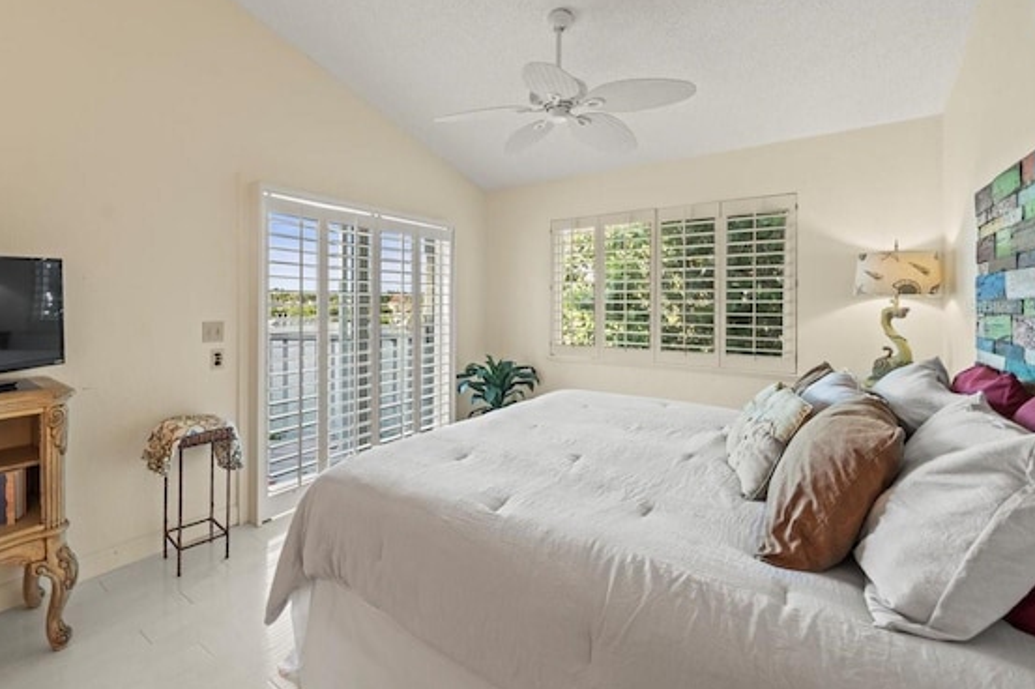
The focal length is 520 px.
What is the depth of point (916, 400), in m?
1.678
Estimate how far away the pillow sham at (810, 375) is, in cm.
220.5
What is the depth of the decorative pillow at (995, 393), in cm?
147.5
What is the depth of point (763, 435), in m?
1.638
